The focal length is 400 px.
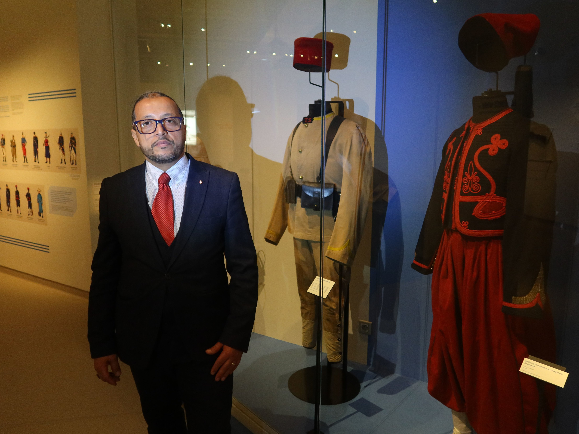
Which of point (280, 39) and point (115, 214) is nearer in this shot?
point (115, 214)

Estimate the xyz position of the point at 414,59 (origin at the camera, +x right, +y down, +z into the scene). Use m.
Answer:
(0.54, -0.68, 1.71)

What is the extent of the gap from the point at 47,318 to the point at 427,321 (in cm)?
364

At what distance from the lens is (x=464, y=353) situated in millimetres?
1478

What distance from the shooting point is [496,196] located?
1313 mm

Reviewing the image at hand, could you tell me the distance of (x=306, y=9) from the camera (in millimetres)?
2006

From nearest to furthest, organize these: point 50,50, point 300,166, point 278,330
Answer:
1. point 300,166
2. point 278,330
3. point 50,50

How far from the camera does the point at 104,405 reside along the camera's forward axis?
256cm

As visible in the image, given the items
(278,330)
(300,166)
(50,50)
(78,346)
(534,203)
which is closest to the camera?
(534,203)

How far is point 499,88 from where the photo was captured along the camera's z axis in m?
1.36

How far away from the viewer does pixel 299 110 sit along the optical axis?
6.80 ft

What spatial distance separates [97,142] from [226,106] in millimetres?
2252

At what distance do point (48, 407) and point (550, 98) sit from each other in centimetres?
308

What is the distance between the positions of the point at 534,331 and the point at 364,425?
1.04m

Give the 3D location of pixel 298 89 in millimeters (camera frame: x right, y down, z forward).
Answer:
(50, -658, 2076)

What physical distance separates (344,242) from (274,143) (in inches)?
27.7

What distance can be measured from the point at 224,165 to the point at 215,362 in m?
1.36

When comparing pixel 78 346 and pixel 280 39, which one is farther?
pixel 78 346

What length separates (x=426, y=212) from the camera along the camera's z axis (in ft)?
5.38

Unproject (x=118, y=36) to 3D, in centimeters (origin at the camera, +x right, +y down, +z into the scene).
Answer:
(-159, -168, 379)

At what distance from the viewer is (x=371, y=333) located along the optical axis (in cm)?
214

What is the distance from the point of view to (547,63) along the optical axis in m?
1.26

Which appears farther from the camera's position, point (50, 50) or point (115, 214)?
point (50, 50)
